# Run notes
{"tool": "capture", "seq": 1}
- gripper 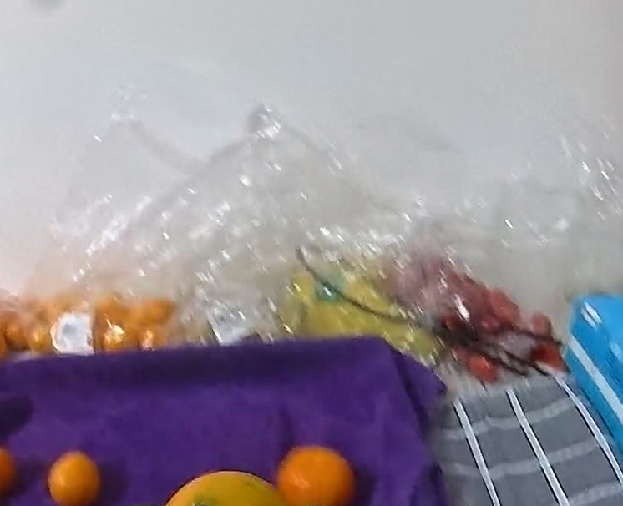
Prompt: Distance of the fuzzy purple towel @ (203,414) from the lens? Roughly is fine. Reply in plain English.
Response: Approximately 347mm.

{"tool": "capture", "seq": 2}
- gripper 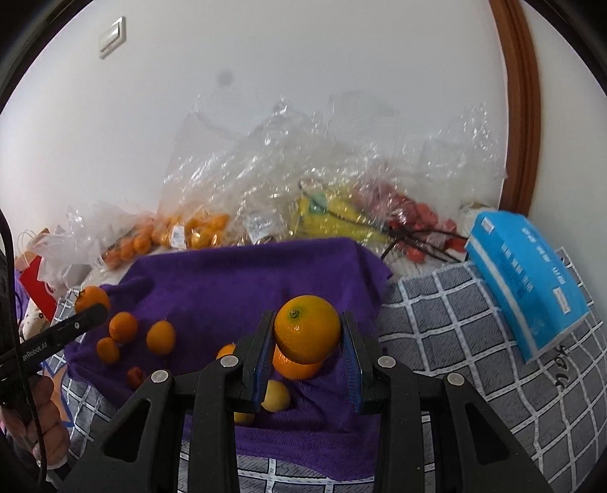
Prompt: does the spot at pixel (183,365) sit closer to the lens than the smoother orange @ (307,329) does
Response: no

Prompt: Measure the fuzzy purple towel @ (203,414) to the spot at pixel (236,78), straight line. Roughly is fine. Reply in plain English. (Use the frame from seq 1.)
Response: It's about 313mm.

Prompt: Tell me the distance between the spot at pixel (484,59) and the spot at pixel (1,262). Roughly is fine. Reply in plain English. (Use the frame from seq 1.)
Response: Approximately 563mm.

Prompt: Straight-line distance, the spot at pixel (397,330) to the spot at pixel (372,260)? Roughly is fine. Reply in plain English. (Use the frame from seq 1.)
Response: My estimate is 58mm.

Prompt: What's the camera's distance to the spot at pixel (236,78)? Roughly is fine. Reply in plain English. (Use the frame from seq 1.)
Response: It's 476mm away.

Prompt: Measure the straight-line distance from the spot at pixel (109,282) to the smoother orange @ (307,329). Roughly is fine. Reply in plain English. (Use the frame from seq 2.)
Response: approx 442mm

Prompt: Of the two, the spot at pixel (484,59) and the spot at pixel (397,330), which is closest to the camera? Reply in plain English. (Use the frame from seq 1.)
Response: I'd say the spot at pixel (397,330).

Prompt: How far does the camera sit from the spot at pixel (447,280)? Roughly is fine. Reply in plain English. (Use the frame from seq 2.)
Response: About 214mm from the camera.

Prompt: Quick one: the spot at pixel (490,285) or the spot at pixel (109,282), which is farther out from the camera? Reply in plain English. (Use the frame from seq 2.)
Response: That's the spot at pixel (109,282).

